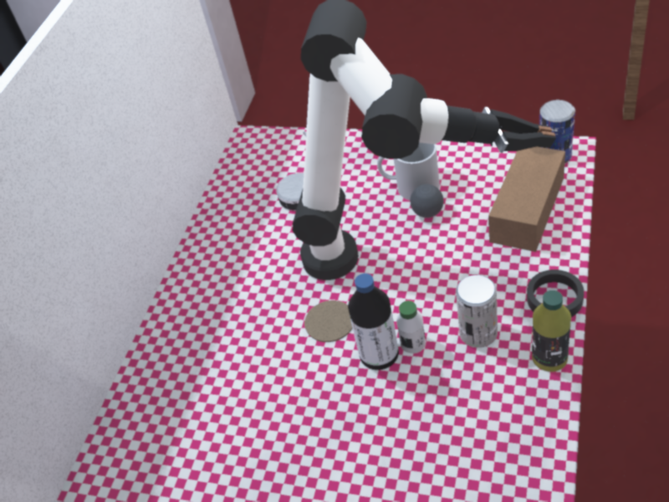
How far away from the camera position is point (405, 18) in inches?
144.73

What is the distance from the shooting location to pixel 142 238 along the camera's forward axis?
5.213 feet

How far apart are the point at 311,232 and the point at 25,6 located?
2.195m

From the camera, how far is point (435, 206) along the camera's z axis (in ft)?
5.349

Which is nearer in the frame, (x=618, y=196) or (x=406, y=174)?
(x=406, y=174)

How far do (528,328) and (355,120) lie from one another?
6.313 feet

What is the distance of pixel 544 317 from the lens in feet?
4.296

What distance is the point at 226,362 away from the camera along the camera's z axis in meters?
1.511

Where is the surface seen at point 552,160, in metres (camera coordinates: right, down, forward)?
(0.420, -0.175, 1.622)

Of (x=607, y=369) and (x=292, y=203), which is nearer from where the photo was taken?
(x=292, y=203)

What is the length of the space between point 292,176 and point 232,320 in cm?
36.2

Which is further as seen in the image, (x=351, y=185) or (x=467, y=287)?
(x=351, y=185)

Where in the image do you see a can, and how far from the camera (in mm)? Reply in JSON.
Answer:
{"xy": [559, 125], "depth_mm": 1632}

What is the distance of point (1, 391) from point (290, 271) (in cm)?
59.8

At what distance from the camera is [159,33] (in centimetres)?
159.5

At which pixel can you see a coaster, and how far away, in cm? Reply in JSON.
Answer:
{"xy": [329, 321], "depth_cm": 153.2}

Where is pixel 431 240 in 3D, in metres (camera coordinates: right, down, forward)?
(0.187, -0.020, 1.632)

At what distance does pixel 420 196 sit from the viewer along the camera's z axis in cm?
163.0

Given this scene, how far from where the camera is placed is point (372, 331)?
53.86 inches
